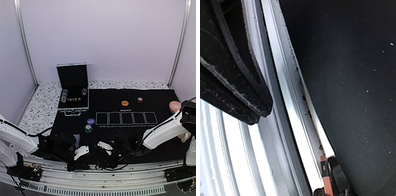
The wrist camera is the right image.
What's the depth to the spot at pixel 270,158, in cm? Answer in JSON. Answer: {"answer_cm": 12.1}
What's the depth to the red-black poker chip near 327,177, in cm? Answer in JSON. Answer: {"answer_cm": 8.8}
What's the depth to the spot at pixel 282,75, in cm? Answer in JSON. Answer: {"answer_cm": 13.3}
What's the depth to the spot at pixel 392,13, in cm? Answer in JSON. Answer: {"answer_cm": 7.9}
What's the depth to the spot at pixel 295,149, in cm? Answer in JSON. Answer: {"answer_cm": 12.3}
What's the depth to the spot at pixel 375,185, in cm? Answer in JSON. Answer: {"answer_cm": 7.7}
